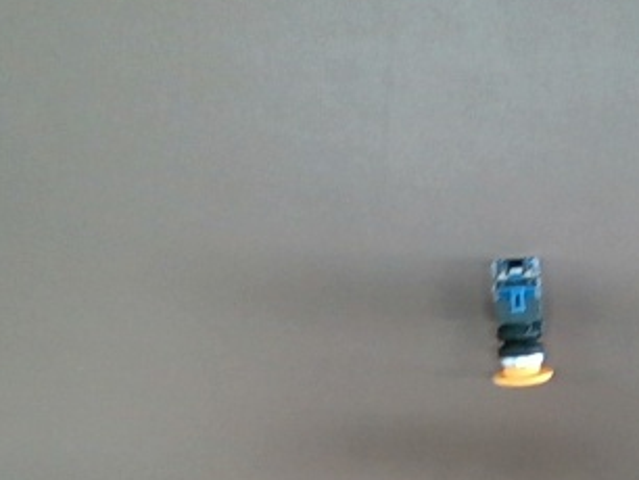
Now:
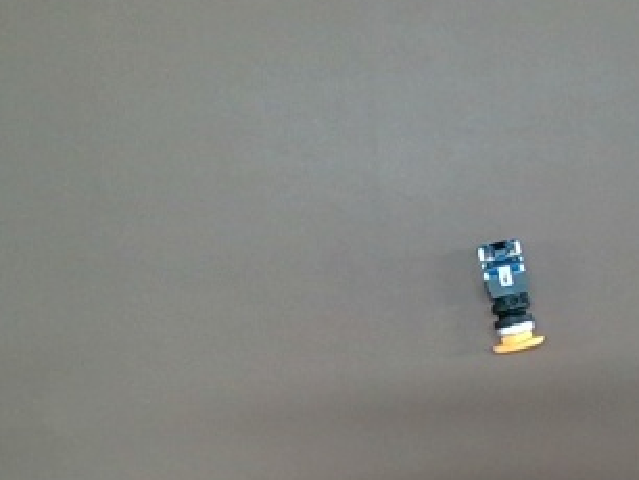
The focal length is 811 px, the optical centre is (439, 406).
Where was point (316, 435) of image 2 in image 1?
[283, 442]
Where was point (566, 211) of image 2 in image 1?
[600, 230]
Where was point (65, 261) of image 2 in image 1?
[17, 213]
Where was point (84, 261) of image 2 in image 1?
[39, 215]
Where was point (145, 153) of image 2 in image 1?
[117, 98]
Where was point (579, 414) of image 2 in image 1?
[581, 459]
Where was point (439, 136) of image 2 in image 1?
[463, 123]
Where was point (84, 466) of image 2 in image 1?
[24, 442]
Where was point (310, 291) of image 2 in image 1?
[293, 282]
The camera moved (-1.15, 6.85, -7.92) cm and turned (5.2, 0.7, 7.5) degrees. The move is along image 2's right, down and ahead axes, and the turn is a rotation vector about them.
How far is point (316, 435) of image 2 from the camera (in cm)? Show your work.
In image 1: (283, 442)
Lens distortion: small
Corrected for the turn = (283, 442) rotated by (-5.2, -0.7, -7.5) degrees = (282, 537)
Parallax in y = 537 - 435 = 102 px
Pixels from centre = 537 - 406 = 131 px
Depth = (focal length * move down - pixels from centre * move ahead) / parallax = (811 * 6.85 - 131 * (-7.92)) / 102 = (5555.35 - (-1037.52)) / 102 = 6592.87 / 102 = 64.6 cm
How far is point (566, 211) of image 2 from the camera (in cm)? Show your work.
In image 1: (600, 230)
Lens distortion: small
Corrected for the turn = (600, 230) rotated by (-5.2, -0.7, -7.5) degrees = (568, 288)
Parallax in y = 288 - 211 = 77 px
Pixels from centre = 288 - 406 = -118 px
Depth = (focal length * move down - pixels from centre * move ahead) / parallax = (811 * 6.85 - (-118) * (-7.92)) / 77 = (5555.35 - 934.56) / 77 = 4620.79 / 77 = 60.0 cm
